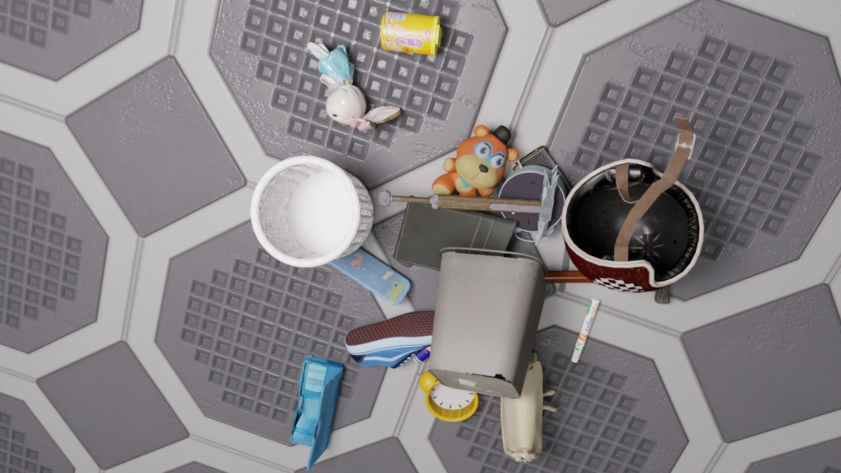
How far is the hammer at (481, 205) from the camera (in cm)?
109.3
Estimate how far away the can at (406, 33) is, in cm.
106.6
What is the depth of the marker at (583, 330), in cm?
123.8
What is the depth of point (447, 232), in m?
1.16
